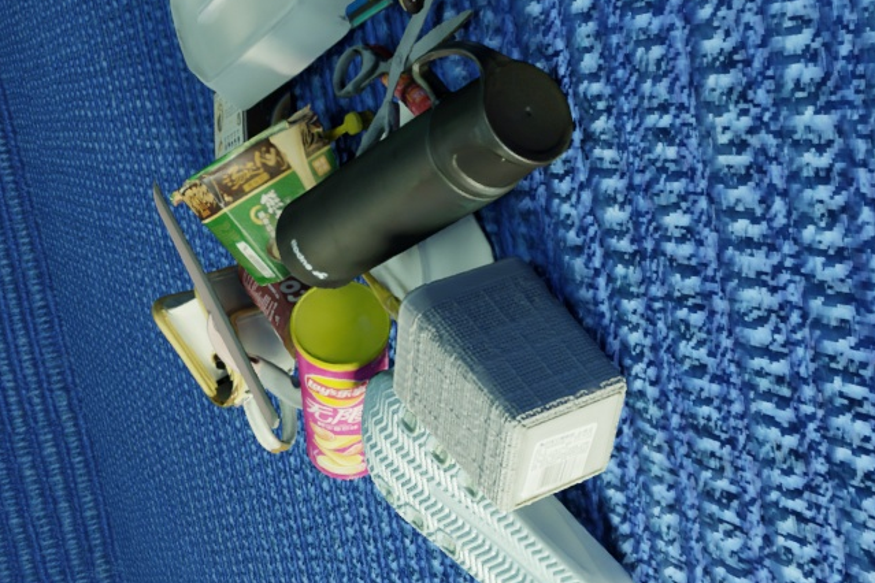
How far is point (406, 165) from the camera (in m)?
0.723
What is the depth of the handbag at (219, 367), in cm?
117.3
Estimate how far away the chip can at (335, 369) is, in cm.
96.7
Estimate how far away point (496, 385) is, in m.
0.682
